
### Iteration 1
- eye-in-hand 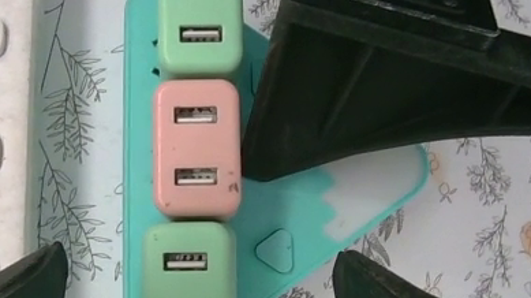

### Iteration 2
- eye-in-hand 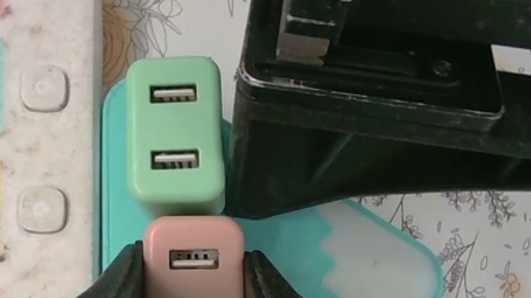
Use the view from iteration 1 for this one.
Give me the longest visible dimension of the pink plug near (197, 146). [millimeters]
39 millimetres
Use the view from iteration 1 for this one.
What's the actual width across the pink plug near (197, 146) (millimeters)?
25 millimetres
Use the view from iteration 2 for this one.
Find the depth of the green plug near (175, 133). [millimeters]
137 millimetres
